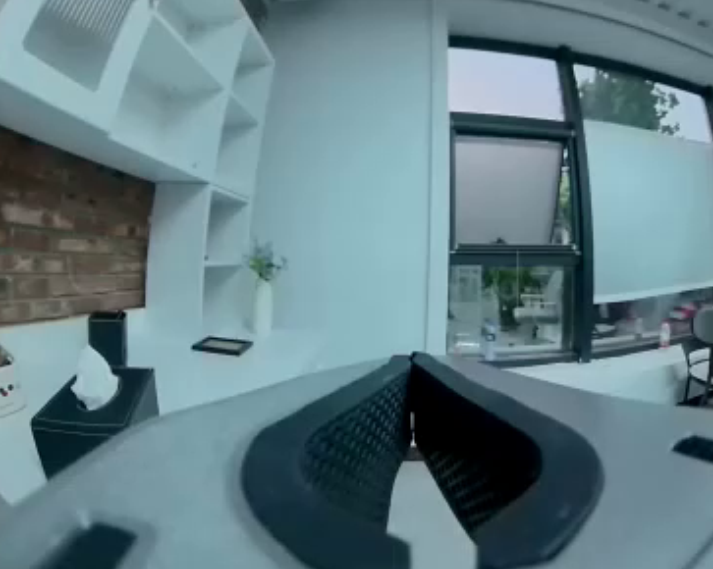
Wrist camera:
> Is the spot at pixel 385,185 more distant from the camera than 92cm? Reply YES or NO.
YES
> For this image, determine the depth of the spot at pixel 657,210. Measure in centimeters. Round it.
~143cm
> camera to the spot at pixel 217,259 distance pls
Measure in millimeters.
~1085mm
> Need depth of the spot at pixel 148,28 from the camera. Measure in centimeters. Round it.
~51cm
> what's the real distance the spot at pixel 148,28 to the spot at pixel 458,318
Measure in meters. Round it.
~1.86m
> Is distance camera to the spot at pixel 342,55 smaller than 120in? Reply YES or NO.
YES
